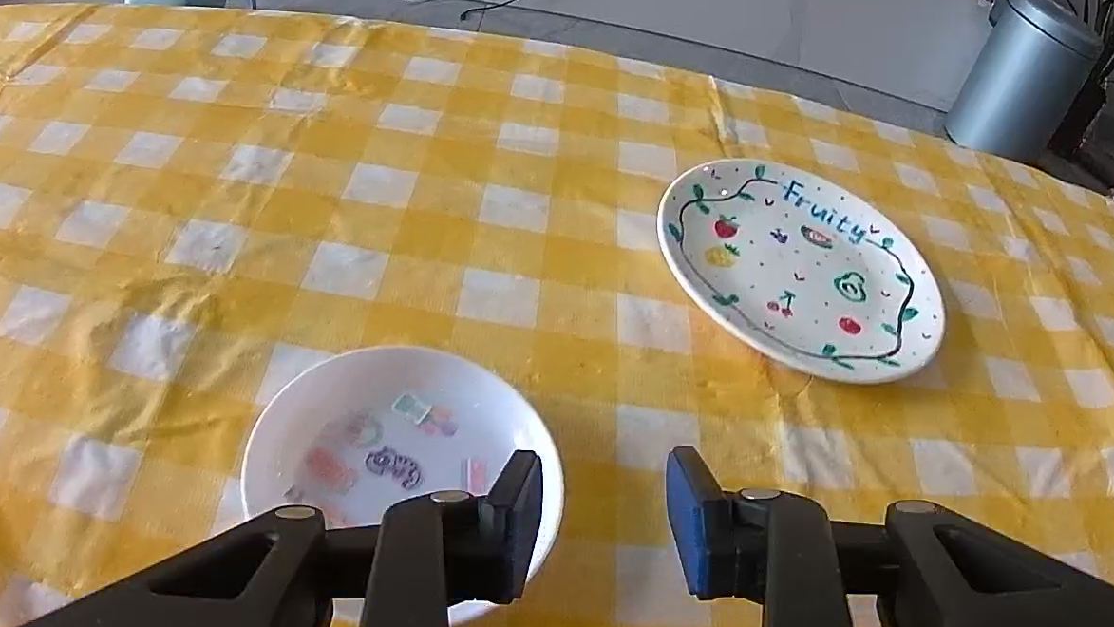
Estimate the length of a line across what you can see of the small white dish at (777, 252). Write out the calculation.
Physical span ~ 14.2 cm
Edge pixels: (663, 195), (940, 344)
Apparent span = sqrt((940 - 663)**2 + (344 - 195)**2) = 315 px
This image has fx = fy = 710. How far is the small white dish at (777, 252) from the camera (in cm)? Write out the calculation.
Distance from the camera = focal length * physical span / apparent span = 710 * 14.2 / 315 = 32.0 cm
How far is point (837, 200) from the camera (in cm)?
35.5
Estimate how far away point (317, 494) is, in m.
0.19
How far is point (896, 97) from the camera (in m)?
1.49
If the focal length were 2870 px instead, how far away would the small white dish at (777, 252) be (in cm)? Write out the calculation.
Distance from the camera = focal length * physical span / apparent span = 2870 * 14.2 / 315 = 129.4 cm
